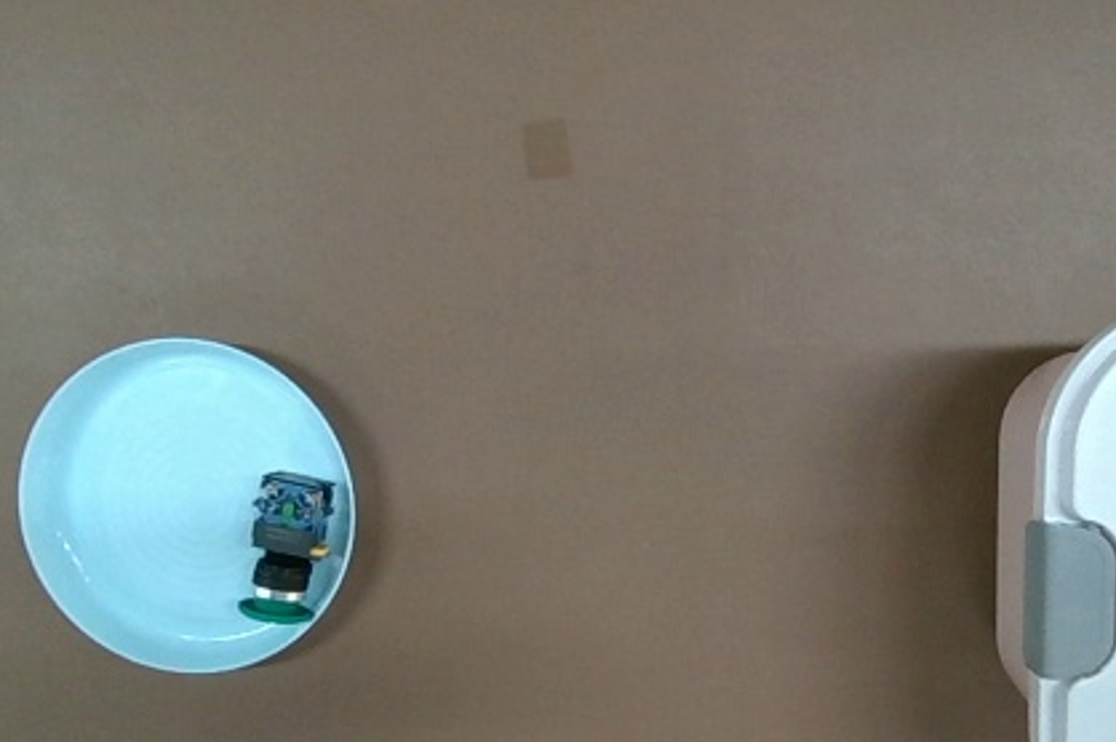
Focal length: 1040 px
**For my lab report, what is the width of the plate at 153,447 (millimetres)? Tell me briefly.**
To fit around the plate at 153,447, the fingers should spread 183 mm.

**The plate at 153,447 — depth (millimetres)? Tell me briefly.**
Along the camera's viewing axis, the plate at 153,447 is 574 mm out.

